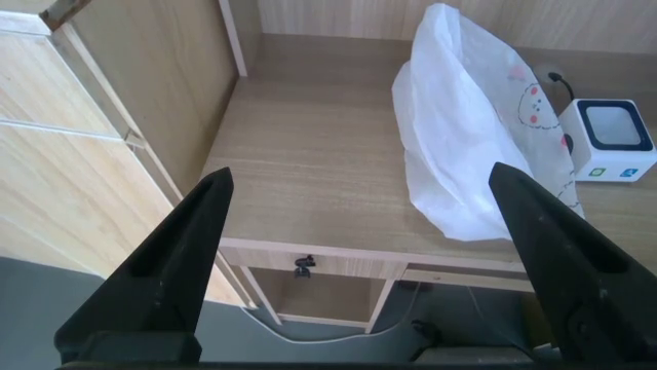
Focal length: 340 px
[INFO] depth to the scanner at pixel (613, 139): 46.3 cm
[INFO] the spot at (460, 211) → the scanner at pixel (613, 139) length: 26.0 cm
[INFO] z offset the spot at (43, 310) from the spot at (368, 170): 58.2 cm
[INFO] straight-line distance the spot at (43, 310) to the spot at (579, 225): 142.6 cm
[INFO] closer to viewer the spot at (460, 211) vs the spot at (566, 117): the spot at (460, 211)
